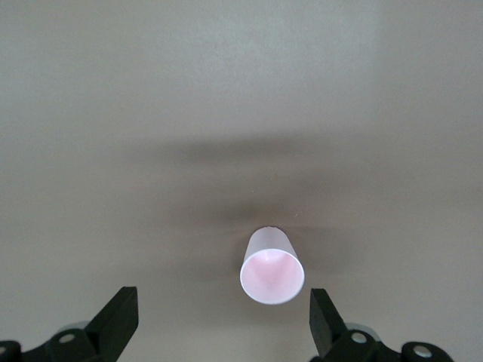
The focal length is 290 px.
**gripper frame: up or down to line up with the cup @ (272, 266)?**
down

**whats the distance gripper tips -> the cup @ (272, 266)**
25.6 cm

